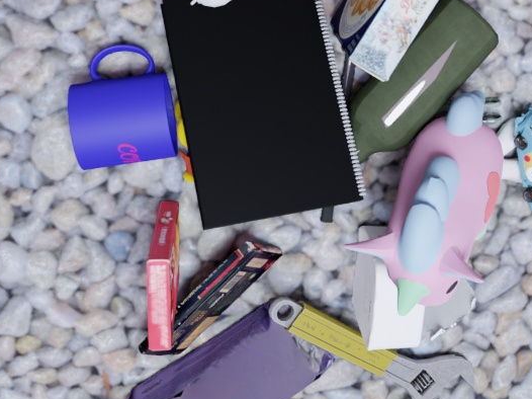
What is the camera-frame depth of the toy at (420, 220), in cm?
84.1
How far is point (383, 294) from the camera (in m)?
0.893
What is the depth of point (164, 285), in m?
0.861
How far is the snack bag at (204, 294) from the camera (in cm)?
92.8
